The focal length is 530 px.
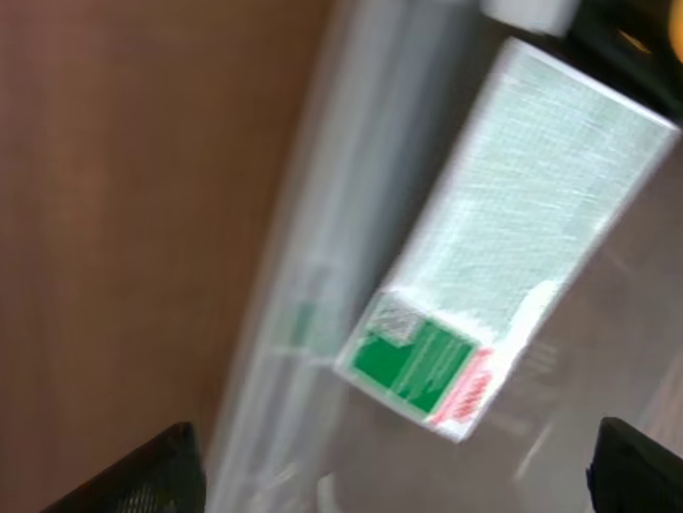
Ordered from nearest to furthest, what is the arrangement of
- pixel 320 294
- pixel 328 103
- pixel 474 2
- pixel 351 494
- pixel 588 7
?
pixel 588 7 → pixel 474 2 → pixel 328 103 → pixel 320 294 → pixel 351 494

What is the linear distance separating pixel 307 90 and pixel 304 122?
11mm

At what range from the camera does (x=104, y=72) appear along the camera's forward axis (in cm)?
21.6

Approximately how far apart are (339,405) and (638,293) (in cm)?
12.5

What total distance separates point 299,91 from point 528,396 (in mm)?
142

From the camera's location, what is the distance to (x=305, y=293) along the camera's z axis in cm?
21.3

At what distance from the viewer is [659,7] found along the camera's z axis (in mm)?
124

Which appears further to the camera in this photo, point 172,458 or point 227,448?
point 227,448

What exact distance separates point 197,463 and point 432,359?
88 millimetres

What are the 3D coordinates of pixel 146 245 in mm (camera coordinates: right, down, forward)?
(-80, -4, 231)

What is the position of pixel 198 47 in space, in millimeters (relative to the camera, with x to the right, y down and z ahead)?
(-52, -77, 201)

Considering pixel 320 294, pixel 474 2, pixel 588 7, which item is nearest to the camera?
pixel 588 7

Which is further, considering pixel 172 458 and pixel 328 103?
pixel 328 103

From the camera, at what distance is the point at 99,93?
0.720ft

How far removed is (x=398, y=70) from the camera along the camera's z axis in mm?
180

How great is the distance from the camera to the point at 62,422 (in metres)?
0.27

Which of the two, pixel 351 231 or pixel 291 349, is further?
pixel 291 349

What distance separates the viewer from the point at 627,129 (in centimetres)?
13.7

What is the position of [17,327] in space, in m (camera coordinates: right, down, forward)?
(-0.151, 0.033, 0.265)

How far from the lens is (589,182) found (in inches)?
5.65

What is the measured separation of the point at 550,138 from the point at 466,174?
1.02 inches

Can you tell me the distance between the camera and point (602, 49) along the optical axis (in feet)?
0.44

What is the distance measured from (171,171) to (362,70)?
0.287 feet
